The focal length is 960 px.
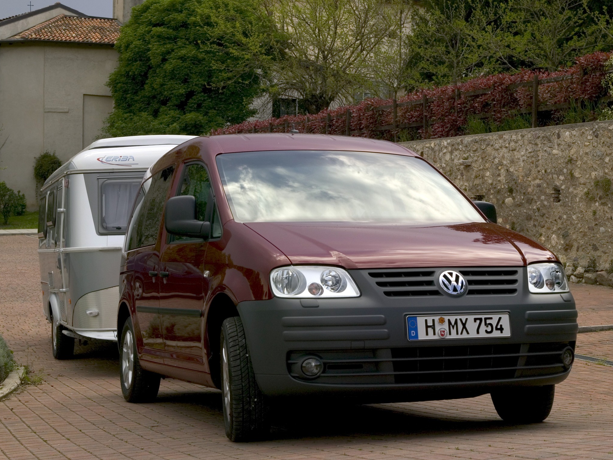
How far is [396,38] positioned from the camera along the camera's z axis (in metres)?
40.5

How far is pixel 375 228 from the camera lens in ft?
18.8

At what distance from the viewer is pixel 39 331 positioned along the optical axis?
14.3 metres

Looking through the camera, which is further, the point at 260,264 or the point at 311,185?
the point at 311,185

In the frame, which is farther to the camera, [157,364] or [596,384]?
[596,384]

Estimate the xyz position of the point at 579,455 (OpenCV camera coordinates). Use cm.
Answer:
(131, 108, 461)

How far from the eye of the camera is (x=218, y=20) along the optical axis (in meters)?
46.8

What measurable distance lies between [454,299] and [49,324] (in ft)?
36.7

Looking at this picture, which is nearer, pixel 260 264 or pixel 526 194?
pixel 260 264

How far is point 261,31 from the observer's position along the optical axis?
147 ft

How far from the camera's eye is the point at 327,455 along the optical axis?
5051mm

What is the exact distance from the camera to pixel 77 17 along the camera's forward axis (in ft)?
207

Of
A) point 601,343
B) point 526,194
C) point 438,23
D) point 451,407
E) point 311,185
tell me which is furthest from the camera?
point 438,23

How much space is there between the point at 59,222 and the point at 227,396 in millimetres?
6336

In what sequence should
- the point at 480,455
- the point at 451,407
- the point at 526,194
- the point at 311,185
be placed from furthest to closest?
the point at 526,194 > the point at 451,407 > the point at 311,185 > the point at 480,455

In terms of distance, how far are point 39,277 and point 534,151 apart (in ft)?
41.4

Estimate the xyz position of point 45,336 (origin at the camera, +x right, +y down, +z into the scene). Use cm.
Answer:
(-376, 154, 1383)

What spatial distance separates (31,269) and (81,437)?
68.7ft

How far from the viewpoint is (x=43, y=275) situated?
1332 centimetres

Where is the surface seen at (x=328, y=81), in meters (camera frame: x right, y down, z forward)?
(0.94, -6.23, 40.25)

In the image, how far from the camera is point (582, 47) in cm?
3500

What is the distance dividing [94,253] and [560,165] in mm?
10607

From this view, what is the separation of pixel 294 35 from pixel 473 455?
36392 millimetres
